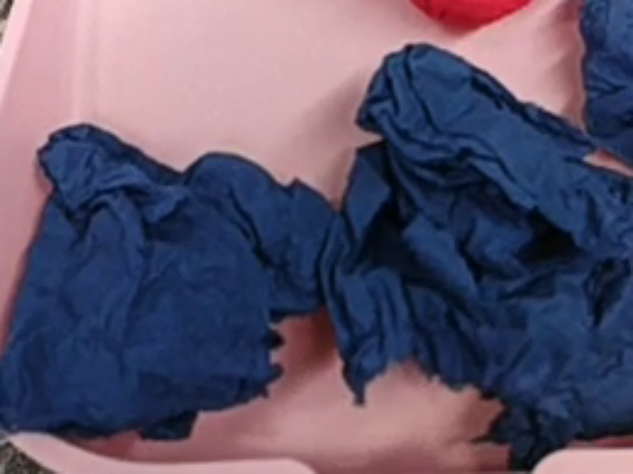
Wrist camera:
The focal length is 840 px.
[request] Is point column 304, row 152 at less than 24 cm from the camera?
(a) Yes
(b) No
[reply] a
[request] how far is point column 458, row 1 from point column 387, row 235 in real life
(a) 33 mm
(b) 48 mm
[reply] b
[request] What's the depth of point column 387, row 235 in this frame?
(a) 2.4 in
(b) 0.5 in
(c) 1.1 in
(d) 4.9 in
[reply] d
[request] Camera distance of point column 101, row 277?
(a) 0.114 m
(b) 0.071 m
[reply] a
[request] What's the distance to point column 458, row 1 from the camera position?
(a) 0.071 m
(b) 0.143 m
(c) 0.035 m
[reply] b
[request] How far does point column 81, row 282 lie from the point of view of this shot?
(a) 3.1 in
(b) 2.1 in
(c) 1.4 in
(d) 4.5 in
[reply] d
